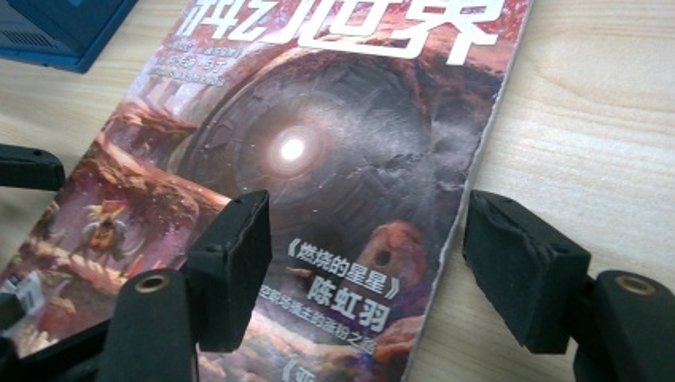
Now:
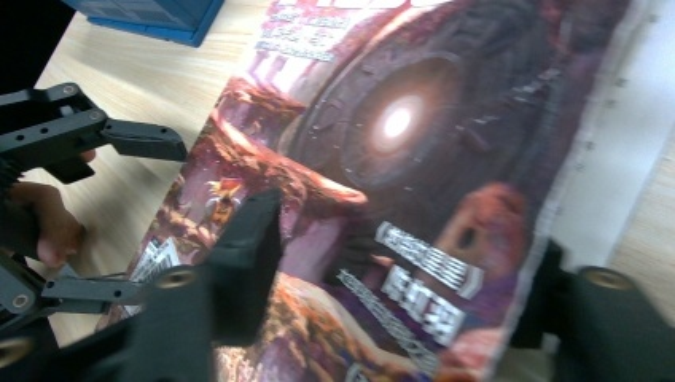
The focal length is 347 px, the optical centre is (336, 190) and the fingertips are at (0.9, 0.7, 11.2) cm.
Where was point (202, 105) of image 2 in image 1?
[87, 130]
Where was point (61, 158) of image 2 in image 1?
out of view
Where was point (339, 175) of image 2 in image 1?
[236, 192]
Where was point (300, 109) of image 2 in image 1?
[191, 129]
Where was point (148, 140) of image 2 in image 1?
[15, 162]
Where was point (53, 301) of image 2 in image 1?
out of view
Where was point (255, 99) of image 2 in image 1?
[146, 122]
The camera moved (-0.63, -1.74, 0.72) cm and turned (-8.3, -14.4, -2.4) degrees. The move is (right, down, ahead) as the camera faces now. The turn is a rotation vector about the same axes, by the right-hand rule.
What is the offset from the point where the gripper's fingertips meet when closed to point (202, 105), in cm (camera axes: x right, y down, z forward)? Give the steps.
Same point in image 1: (87, 130)
Lens distortion: small
Without the rotation = (87, 130) rotated by (8.3, 14.4, 2.4) degrees = (198, 80)
Shift in y = 80 - 105 = -25 px
Pixels from centre = 80 - 190 = -110 px
Depth = (focal length * move down - pixels from centre * move ahead) / shift = (347 * (-1.74) - (-110) * 0.72) / (-25) = (-603.78 - (-79.2)) / (-25) = -524.58 / (-25) = 21.0 cm
Right of the camera = (x - centre x) * depth / focal length = (202 - 336) * 21.0 / 347 = -8.1 cm
Down from the camera = (y - centre y) * depth / focal length = (105 - 190) * 21.0 / 347 = -5.1 cm
Offset = (right, down, depth) - fingertips = (-8.1, -5.1, 21.0) - (0.9, 0.7, 11.2) = (-9.0, -5.8, 9.8) cm
Between the fingers? no
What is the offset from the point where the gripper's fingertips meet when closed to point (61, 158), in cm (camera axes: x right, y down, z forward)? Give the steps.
Same point in image 1: out of view, so can't triangulate
Estimated depth ≈ 17.8 cm
Right of the camera ≈ -14.3 cm
Down from the camera ≈ -1.7 cm
Offset = (right, down, depth) - fingertips = (-14.3, -1.7, 17.8) - (0.9, 0.7, 11.2) = (-15.2, -2.4, 6.6) cm
Between the fingers? no
